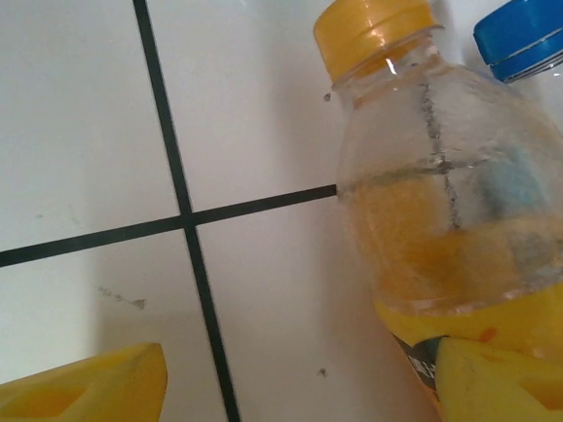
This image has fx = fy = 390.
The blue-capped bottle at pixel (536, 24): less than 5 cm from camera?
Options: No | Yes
No

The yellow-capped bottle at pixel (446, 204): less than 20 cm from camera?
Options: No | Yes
Yes

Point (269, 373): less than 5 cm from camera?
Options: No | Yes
No

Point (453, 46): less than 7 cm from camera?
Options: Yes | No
No

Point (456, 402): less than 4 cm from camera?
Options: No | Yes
No

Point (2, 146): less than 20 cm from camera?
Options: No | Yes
Yes

